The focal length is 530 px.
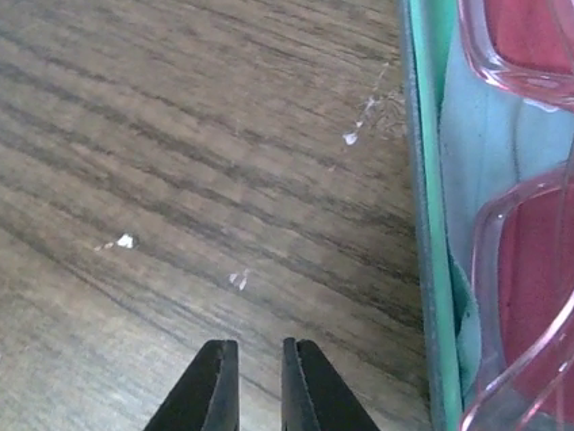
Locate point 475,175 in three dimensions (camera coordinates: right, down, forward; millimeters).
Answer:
(44, -9, 125)

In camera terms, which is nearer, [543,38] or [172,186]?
[543,38]

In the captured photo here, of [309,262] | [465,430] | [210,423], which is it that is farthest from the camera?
[309,262]

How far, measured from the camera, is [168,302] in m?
0.143

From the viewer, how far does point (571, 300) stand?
11.8 cm

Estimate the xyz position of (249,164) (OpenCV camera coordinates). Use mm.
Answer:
(-10, -14, 142)

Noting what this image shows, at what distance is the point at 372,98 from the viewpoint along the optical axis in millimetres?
139

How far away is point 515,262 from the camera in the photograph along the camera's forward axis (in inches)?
4.81

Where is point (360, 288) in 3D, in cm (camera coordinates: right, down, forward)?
(1.9, 1.8, 13.7)

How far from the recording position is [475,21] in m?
0.126

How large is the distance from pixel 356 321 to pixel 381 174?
0.125 ft

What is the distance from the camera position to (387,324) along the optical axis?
0.136m

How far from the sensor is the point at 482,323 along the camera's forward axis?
0.121 m

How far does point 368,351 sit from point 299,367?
0.058 metres

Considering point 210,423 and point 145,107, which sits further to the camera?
point 145,107

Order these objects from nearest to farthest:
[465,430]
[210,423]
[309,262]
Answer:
[210,423] → [465,430] → [309,262]

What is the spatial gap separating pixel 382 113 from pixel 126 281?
0.083 metres

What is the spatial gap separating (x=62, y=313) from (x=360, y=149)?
0.308 feet

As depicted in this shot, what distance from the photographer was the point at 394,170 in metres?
0.137

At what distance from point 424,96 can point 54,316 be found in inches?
4.54

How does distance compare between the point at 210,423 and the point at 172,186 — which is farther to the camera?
the point at 172,186

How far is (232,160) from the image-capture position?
0.142 m

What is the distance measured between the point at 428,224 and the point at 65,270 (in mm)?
99
